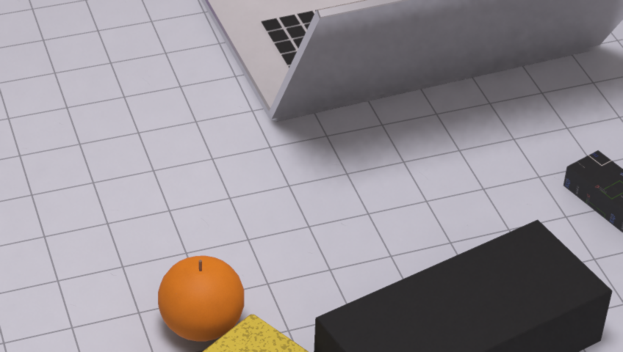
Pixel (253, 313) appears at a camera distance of 1.22 meters.
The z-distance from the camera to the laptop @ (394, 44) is 1.31 meters.
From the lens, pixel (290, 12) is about 1.51 meters away.
